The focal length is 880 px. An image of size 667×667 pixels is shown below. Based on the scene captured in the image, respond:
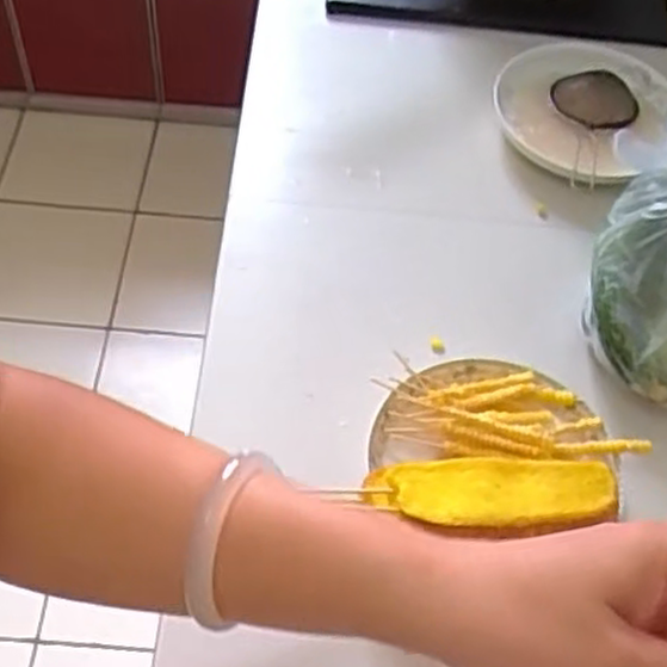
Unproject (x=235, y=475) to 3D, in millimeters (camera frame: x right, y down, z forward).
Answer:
(-37, 54, 325)

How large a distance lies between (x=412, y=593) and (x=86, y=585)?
13.5cm

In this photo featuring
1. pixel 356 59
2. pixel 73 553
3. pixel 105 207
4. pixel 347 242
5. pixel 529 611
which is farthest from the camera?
pixel 105 207

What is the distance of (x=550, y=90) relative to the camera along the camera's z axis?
3.199 ft

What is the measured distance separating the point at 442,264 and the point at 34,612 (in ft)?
2.973

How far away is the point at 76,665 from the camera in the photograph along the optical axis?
1.283 m

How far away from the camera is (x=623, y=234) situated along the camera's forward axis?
0.740 m

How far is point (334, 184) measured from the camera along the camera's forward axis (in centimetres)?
90.6

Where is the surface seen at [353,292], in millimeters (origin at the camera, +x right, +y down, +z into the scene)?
(20, -38, 884)

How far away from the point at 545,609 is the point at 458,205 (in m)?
0.667

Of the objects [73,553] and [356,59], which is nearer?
[73,553]

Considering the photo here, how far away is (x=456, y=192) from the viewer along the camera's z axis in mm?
907

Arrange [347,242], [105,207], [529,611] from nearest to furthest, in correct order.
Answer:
1. [529,611]
2. [347,242]
3. [105,207]

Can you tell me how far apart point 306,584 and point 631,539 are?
0.369 feet

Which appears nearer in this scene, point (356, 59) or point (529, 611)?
point (529, 611)

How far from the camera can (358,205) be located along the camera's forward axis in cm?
89.6

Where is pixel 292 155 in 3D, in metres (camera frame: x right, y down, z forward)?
(-0.043, -0.184, 0.936)

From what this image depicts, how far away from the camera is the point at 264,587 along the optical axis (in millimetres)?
318

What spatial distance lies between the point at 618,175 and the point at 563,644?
680 millimetres

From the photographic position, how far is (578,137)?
93.7cm

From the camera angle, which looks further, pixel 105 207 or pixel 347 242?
pixel 105 207

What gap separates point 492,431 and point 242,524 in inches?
15.63

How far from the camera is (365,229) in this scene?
890 mm
